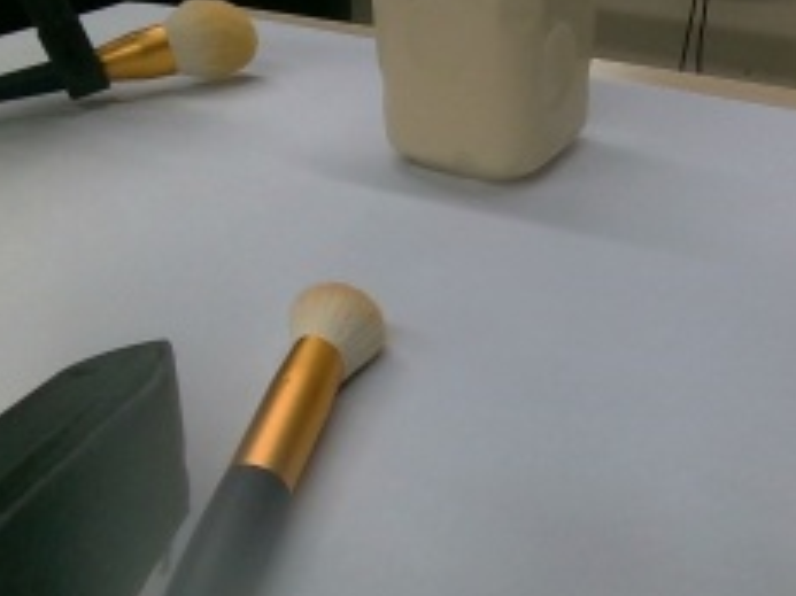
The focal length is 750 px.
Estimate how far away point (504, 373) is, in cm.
23.1
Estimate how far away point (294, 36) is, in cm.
55.3
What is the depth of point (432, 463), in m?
0.20
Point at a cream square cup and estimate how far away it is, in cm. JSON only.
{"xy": [484, 36], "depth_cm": 29.9}
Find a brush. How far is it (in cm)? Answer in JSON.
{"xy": [267, 456], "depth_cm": 18.3}
